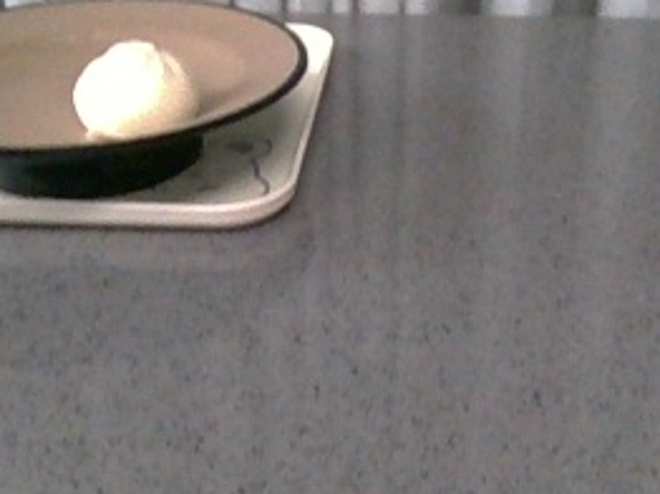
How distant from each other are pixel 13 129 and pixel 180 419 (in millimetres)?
231

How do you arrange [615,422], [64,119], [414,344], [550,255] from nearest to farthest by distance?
[615,422]
[414,344]
[550,255]
[64,119]

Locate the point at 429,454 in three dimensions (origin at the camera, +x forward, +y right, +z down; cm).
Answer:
(31.9, 3.2, 6.7)

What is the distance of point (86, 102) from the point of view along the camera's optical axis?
1.548ft

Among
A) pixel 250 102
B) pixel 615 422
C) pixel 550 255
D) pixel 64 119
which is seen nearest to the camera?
pixel 615 422

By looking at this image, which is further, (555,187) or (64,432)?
(555,187)

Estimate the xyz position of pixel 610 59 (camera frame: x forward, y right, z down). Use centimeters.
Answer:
(67.1, 18.9, -12.6)

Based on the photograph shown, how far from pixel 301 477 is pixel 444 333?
9.6 cm

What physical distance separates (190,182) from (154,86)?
0.168 ft

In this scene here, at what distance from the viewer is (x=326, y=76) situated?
62.2 cm

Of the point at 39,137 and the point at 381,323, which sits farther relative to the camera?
the point at 39,137

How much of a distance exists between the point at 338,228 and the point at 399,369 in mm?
114

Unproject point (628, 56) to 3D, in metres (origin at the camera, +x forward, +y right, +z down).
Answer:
(0.675, 0.202, -0.128)

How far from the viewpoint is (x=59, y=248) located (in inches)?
17.53

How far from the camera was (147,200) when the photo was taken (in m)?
0.478

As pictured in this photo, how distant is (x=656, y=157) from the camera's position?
0.525 meters

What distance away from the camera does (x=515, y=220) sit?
1.521ft

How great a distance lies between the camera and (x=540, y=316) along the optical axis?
1.280 ft

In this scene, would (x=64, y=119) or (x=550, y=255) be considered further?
(x=64, y=119)

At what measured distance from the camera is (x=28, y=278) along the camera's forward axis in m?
0.422

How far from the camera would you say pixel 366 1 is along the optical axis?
0.742 meters

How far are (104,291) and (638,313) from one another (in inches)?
8.45

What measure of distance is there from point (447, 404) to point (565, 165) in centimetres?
21.6
